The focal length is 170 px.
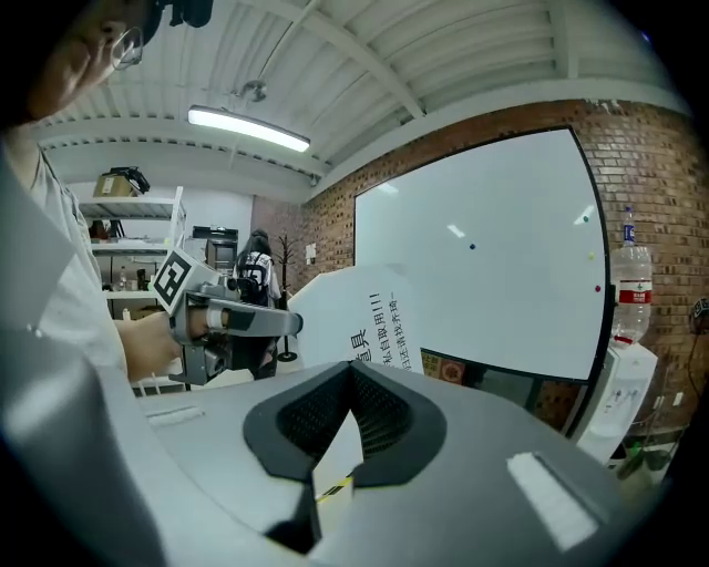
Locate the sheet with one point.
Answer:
(371, 315)

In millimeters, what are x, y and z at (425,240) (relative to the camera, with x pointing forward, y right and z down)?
(705, 317, -185)

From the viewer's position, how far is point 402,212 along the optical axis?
2.597ft

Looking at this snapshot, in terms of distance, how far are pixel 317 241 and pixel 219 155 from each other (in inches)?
75.76

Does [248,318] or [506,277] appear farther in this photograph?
[506,277]

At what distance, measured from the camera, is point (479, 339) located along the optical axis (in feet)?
1.76

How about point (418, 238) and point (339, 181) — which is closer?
point (418, 238)

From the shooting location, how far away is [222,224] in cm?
414.6

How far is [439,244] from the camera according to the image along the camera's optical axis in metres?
0.66

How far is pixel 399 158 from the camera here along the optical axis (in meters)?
1.41

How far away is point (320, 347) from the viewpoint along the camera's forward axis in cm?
17.9

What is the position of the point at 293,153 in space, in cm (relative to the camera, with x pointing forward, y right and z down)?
(192.9, -87.1, -181.1)

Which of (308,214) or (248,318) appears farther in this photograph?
(308,214)

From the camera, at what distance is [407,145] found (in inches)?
52.51

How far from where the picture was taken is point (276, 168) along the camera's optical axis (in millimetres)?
2171

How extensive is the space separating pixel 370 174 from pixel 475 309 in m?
1.75

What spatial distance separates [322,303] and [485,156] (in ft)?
2.69

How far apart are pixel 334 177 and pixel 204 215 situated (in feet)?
14.48
